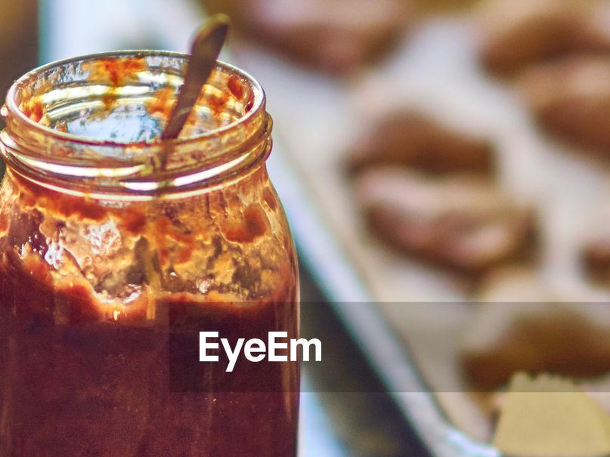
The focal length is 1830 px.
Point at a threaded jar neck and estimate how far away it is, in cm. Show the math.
Pixel: (128, 125)
Opposite edges: (5, 125), (270, 127)
Size in the image = √((270 - 5)² + (127 - 125)²) = 265 px
True size ≈ 8.0 cm
Distance from the camera = focal length · true size / size in the image = 1830 · 8.0 / 265 = 55.2 cm
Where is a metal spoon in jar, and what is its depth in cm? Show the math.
Pixel: (196, 72)
Opposite edges: (168, 139), (221, 14)
Size in the image = √((221 - 168)² + (139 - 14)²) = 136 px
True size ≈ 3.8 cm
Distance from the camera = focal length · true size / size in the image = 1830 · 3.8 / 136 = 51.1 cm
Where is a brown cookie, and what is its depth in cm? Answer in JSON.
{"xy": [549, 335], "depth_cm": 75.5}
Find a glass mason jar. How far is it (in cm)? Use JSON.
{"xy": [125, 366], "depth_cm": 54.3}
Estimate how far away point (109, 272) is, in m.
0.537
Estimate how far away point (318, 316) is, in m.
0.811
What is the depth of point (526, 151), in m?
0.934
